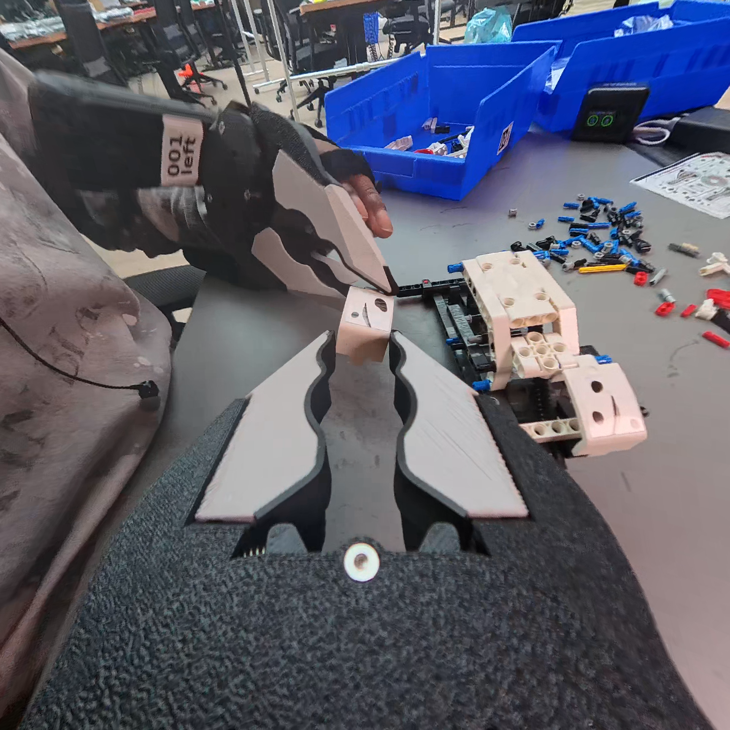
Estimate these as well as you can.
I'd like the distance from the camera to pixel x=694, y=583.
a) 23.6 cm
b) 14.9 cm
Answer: b)
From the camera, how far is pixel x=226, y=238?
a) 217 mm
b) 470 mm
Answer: a)
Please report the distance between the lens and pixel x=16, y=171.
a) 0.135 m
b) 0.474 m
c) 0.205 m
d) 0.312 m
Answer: c)
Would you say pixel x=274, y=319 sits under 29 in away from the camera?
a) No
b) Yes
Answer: b)
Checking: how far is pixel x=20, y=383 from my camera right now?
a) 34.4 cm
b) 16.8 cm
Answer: b)
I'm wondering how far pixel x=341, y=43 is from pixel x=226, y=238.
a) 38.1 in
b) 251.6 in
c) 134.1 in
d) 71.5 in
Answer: c)
